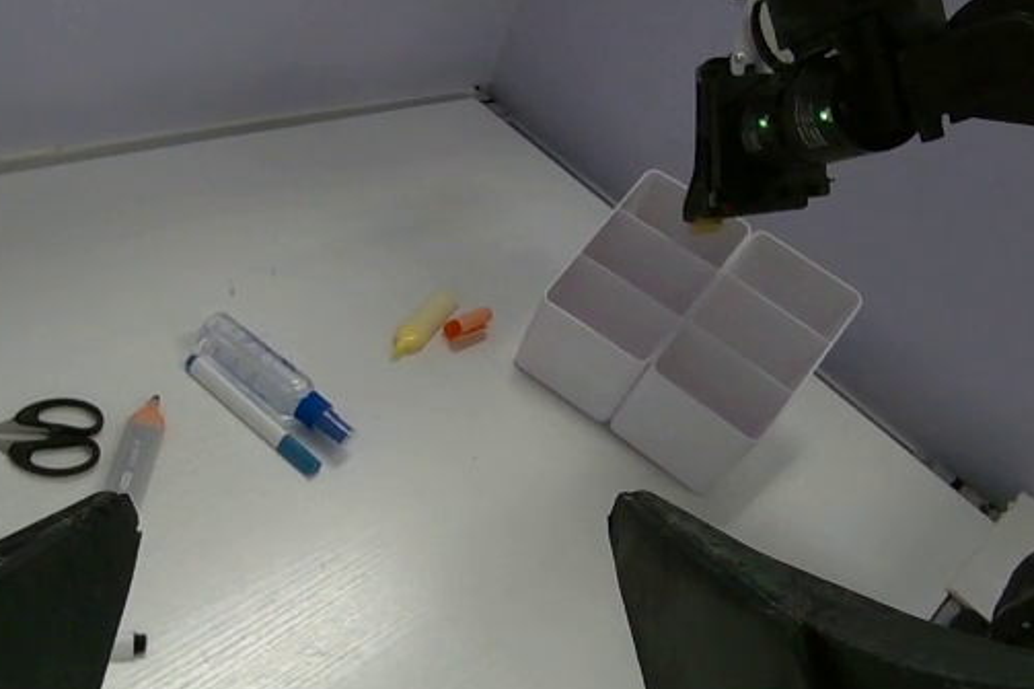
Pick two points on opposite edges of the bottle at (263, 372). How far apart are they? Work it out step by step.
Physical size: about 13.0 cm
Edges: (204, 326), (349, 439)
Apparent size = sqrt((349 - 204)^2 + (439 - 326)^2) = 184 px
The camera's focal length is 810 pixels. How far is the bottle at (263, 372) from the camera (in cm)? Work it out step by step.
Depth = focal length * physical size / apparent size = 810 * 13.0 / 184 = 57.2 cm
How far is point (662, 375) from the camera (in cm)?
60.2
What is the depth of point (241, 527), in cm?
48.3
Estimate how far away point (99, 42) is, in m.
0.656
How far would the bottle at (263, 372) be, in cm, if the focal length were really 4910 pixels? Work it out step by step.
Depth = focal length * physical size / apparent size = 4910 * 13.0 / 184 = 346.9 cm
